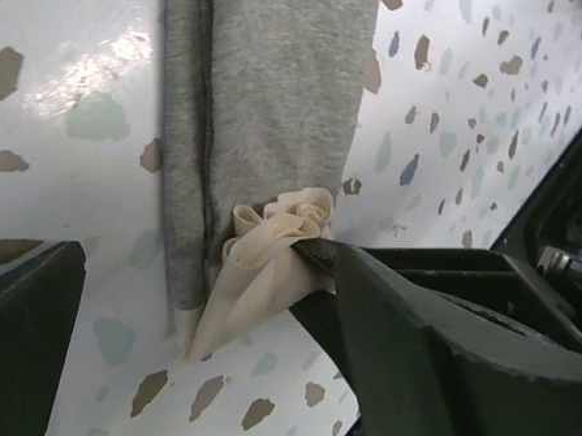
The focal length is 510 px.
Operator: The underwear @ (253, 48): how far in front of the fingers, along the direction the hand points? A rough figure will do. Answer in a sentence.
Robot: To be level with the underwear @ (253, 48), the gripper must still advance 6 centimeters.
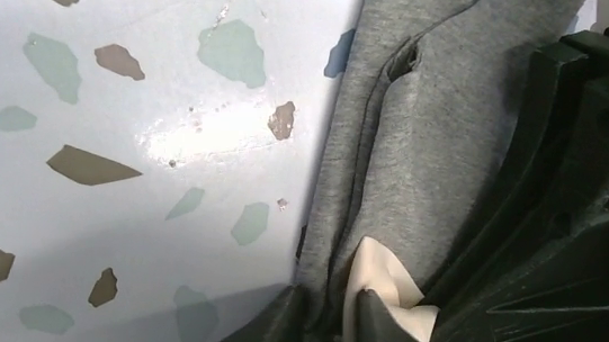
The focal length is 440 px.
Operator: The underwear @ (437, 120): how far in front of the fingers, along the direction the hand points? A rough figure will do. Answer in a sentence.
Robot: To be level with the underwear @ (437, 120), the gripper must still advance 5 centimeters.
